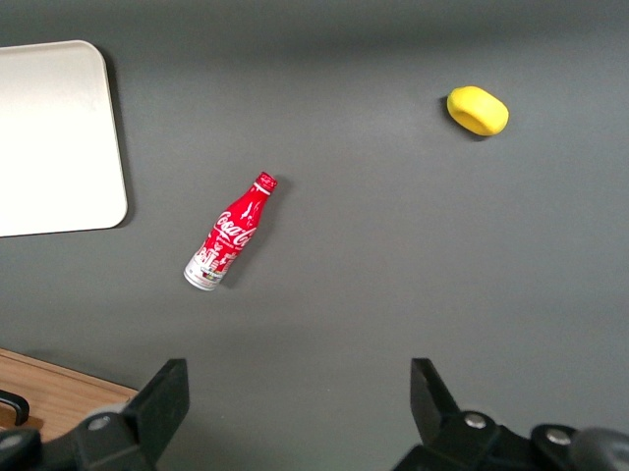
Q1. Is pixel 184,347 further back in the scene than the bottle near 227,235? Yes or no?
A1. yes

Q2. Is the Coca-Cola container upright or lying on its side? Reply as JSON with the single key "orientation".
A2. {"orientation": "lying on its side"}

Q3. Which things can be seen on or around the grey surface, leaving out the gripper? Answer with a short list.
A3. red Coca-Cola bottle, yellow rounded object, white tray-like object, wooden piece with black handle

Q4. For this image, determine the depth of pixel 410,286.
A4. 57.6 centimeters

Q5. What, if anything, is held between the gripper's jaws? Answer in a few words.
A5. nothing

